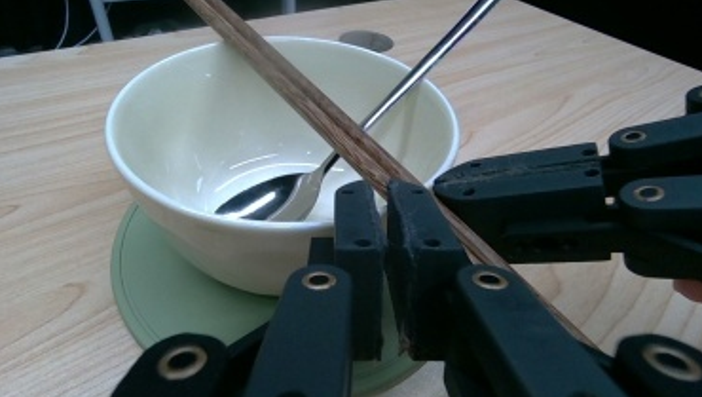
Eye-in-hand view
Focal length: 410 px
Find the depth of the surface at x=55, y=149. A rough figure will do. Approximately 22 cm
What depth would a depth sensor at the camera report for the metal spoon located at x=270, y=198? A rough figure will do. Approximately 16 cm
camera to the green coaster located at x=150, y=283 distance pls
A rough figure will do. Approximately 16 cm
Find the real distance, not the image one, between the surface at x=55, y=149 and the metal spoon located at x=270, y=198. A rough figure will do. Approximately 15 cm
Need the closer of the chopsticks located at x=315, y=109 and the surface at x=494, y=145 to the camera. The chopsticks located at x=315, y=109
